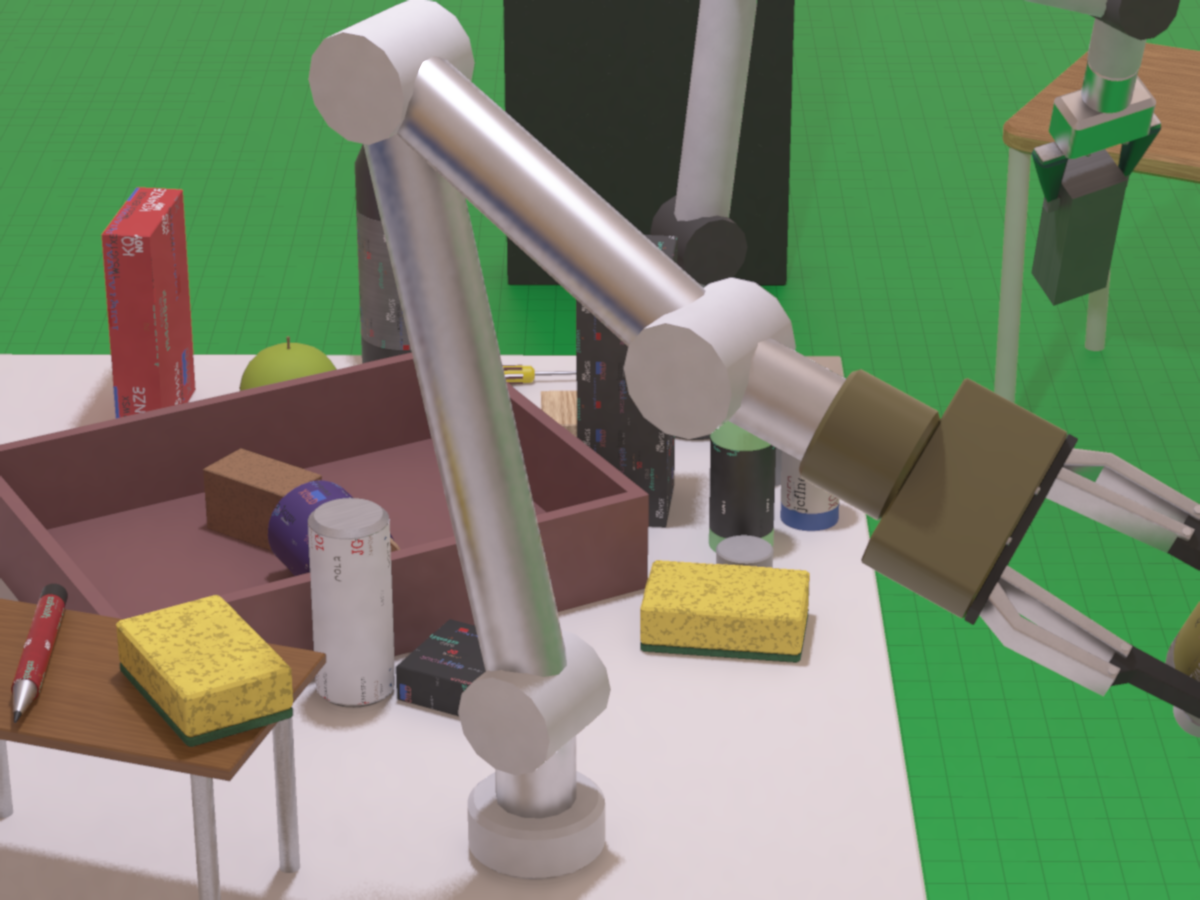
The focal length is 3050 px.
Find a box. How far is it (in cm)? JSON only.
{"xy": [149, 302], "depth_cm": 234.2}
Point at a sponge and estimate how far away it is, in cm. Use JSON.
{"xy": [204, 670], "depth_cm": 172.0}
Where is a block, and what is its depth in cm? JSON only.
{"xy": [1080, 229], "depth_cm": 249.6}
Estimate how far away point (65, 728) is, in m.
1.727
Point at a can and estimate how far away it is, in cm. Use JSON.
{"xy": [352, 601], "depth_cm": 199.4}
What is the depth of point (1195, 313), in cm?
450.9
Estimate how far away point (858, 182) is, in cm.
499.0
